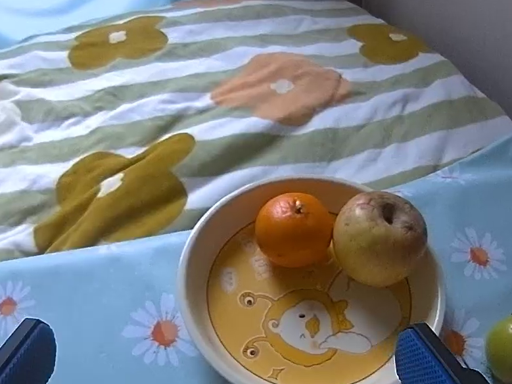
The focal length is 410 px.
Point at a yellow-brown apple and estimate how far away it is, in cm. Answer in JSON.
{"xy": [380, 238], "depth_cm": 25.8}
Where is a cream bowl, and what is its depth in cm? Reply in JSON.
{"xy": [389, 312], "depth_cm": 28.7}
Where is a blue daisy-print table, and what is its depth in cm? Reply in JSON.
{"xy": [112, 279], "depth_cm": 32.5}
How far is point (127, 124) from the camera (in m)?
0.75
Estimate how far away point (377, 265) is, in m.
0.26
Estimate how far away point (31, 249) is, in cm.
58.0
